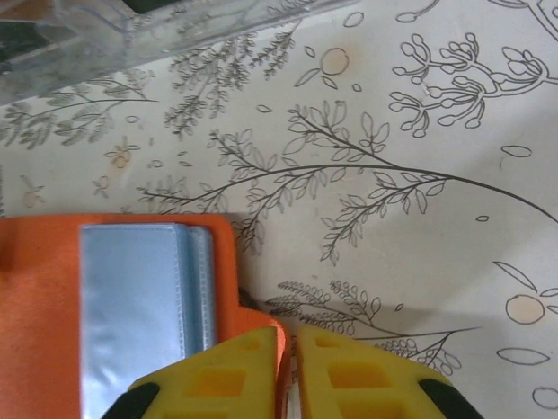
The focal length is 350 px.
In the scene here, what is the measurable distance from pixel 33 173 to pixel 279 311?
143mm

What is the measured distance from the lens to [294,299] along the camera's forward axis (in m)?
0.117

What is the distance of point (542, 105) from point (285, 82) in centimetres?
7.4

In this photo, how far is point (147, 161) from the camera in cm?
14.3

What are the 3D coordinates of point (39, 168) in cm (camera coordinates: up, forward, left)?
(2.0, 17.1, 11.7)

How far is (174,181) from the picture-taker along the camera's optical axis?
0.137 meters

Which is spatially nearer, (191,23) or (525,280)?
(525,280)

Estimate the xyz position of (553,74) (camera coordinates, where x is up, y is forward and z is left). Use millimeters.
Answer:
(35, 88, -71)

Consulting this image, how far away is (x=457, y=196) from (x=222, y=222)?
0.075 metres

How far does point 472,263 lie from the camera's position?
96 mm

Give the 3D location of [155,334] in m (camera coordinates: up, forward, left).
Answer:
(-0.043, 0.120, 0.042)

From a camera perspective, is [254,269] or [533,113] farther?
[254,269]

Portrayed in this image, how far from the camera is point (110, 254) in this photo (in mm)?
129

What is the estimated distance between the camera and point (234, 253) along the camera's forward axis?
4.83 inches

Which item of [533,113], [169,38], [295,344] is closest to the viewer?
[533,113]

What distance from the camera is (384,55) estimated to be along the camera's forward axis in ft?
0.346

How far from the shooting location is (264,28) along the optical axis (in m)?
0.122

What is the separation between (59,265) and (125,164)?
5.4cm

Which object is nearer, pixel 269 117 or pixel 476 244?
pixel 476 244

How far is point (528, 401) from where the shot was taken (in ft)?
0.295

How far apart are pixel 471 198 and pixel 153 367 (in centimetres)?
11.5

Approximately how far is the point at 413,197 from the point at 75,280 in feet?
0.459

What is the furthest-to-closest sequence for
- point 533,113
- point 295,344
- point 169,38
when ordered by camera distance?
point 169,38 → point 295,344 → point 533,113
